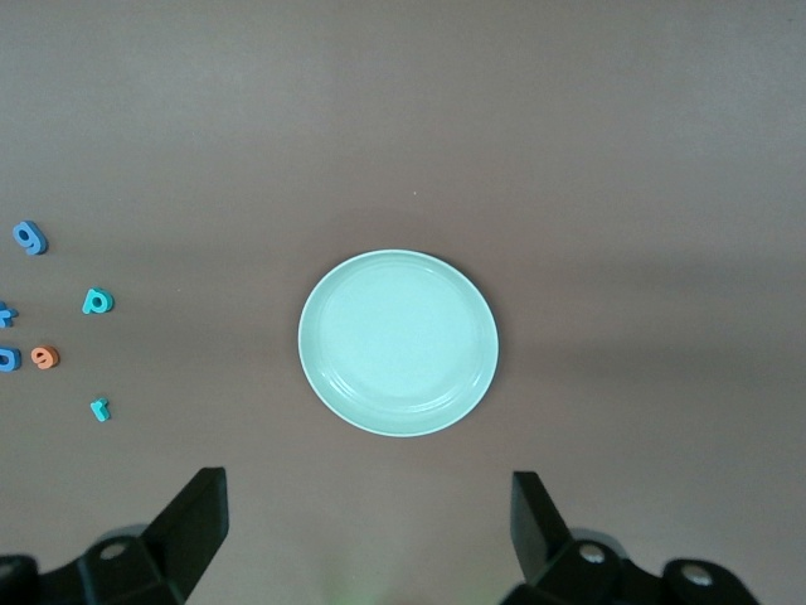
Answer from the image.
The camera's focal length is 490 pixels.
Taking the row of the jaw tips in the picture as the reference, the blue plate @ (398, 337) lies above it.
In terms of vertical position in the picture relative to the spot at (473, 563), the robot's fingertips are further up.
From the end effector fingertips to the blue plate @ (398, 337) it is 336 millimetres.
